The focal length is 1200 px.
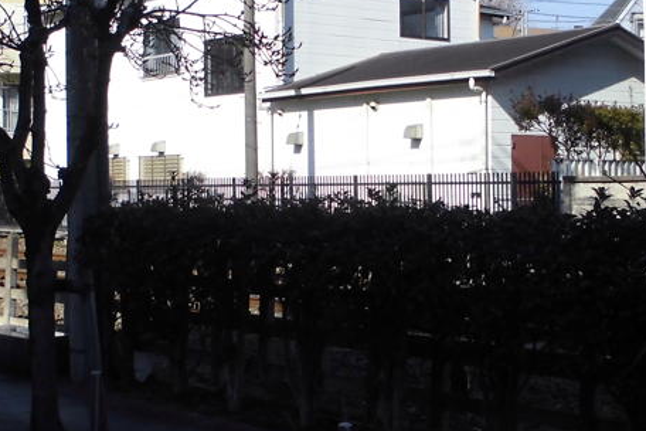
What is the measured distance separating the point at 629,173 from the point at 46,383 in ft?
57.8

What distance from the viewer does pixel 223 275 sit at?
9.82m

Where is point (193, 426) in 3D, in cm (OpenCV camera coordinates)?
(-104, 167, 967)

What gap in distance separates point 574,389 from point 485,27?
3721 centimetres

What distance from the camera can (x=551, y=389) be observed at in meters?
8.82

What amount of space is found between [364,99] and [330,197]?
17.6 metres

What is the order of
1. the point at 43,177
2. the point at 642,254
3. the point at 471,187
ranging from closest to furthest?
the point at 642,254 → the point at 43,177 → the point at 471,187

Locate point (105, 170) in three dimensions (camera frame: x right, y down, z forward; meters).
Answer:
(-2.14, -0.43, 11.69)

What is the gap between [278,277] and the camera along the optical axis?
367 inches

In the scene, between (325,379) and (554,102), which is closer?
(325,379)

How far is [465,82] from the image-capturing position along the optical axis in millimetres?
24776

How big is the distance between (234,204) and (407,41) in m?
22.5

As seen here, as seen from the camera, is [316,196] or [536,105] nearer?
[316,196]

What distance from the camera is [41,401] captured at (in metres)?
8.49

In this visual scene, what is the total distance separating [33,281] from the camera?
8.60 m

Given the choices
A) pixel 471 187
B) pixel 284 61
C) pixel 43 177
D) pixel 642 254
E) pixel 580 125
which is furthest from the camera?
pixel 580 125

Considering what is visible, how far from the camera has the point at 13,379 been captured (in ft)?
38.8

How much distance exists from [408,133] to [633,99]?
20.0ft

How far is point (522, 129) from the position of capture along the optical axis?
2505cm

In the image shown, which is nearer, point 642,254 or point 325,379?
point 642,254

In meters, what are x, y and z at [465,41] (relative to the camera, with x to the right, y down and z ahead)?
(3.85, -4.73, 32.93)

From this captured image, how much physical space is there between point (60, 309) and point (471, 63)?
13688 millimetres

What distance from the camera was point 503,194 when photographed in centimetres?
2078
